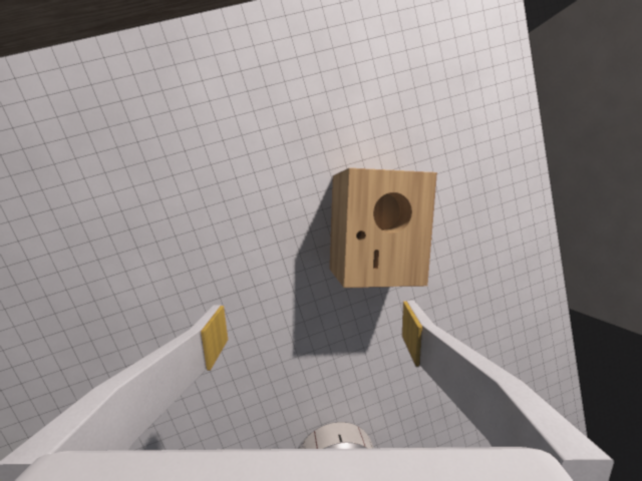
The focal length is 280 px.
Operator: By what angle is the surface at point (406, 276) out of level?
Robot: 0°.
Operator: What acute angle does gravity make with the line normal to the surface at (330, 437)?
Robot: 90°.
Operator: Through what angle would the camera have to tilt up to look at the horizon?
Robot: 78°.
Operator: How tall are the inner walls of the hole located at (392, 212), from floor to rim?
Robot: 0.022 m.
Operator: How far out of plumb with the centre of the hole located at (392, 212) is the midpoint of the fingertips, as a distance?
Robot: 0.091 m.
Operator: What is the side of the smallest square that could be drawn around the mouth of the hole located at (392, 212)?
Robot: 0.032 m.
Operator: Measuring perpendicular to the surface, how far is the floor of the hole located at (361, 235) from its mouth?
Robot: 0.013 m.
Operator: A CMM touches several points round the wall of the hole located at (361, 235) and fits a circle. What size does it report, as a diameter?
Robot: 0.008 m.
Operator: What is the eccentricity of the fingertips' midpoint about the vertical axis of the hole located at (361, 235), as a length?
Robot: 0.061 m.
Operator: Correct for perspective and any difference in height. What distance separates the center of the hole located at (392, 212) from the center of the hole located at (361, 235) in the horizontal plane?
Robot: 0.030 m.
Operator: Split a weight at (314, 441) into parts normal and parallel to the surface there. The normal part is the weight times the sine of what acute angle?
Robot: 0°.
